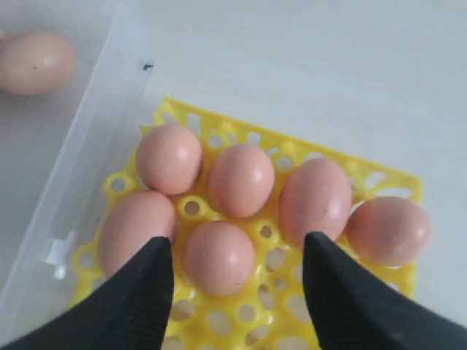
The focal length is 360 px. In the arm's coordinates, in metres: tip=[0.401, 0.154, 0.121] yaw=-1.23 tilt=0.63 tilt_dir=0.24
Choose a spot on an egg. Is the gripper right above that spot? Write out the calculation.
Egg: pixel (217, 257)
Spot straight below the gripper: (222, 261)
Error right in the image ~ -0.002 m
Error up in the image ~ 0.002 m
Image right, in the arm's axes = (cos(yaw), sin(yaw)) = (cos(-1.23), sin(-1.23)) = (0.334, -0.942)
Image up, in the arm's axes = (-sin(yaw), cos(yaw)) = (0.942, 0.334)
Move = error right * image right + error up * image up = -0.002 * (0.334, -0.942) + 0.002 * (0.942, 0.334) = (0.001, 0.003) m
Goal = tip + move = (0.401, 0.154) + (0.001, 0.003) = (0.402, 0.157) m
Length of the move = sqrt(0.001**2 + 0.003**2) = 0.003 m
Lined up (within 0.02 m)? 0.003 < 0.02, so yes
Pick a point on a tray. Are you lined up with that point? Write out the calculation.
Tray: pixel (172, 111)
Spot straight below the gripper: (222, 261)
Error right in the image ~ -0.036 m
Error up in the image ~ 0.106 m
Image right, in the arm's axes = (cos(yaw), sin(yaw)) = (cos(-1.23), sin(-1.23)) = (0.334, -0.942)
Image up, in the arm's axes = (-sin(yaw), cos(yaw)) = (0.942, 0.334)
Move = error right * image right + error up * image up = -0.036 * (0.334, -0.942) + 0.106 * (0.942, 0.334) = (0.088, 0.069) m
Goal = tip + move = (0.401, 0.154) + (0.088, 0.069) = (0.489, 0.223) m
Length of the move = sqrt(0.088**2 + 0.069**2) = 0.112 m
Lined up (within 0.02 m)? 0.112 >= 0.02, so no
